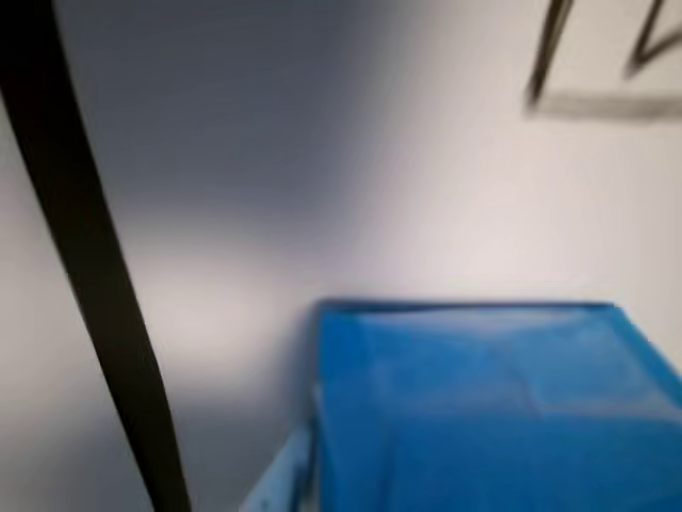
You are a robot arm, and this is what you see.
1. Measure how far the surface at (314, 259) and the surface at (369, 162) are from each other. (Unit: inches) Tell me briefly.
Looks like 1.0 inches.
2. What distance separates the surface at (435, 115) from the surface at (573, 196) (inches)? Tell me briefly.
Straight line: 1.6 inches.
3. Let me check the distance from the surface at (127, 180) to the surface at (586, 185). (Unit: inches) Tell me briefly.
Estimated: 4.1 inches.
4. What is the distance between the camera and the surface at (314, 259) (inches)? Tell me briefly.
Close to 3.7 inches.
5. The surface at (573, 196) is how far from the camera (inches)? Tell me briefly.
The depth is 3.5 inches.
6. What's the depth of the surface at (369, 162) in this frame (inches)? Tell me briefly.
Around 3.2 inches.
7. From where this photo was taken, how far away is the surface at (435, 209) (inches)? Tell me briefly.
Depth: 3.5 inches.
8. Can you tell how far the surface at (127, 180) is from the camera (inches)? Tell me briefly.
Somewhere near 3.2 inches.
